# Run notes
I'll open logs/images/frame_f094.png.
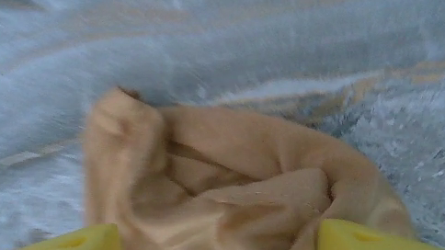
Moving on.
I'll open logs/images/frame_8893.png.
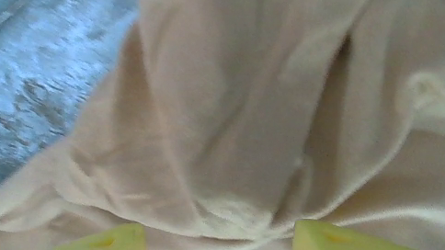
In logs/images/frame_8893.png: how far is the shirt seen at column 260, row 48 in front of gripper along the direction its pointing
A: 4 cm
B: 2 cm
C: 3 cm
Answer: A
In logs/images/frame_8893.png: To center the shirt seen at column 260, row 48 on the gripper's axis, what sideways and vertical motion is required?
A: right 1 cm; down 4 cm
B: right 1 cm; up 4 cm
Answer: B
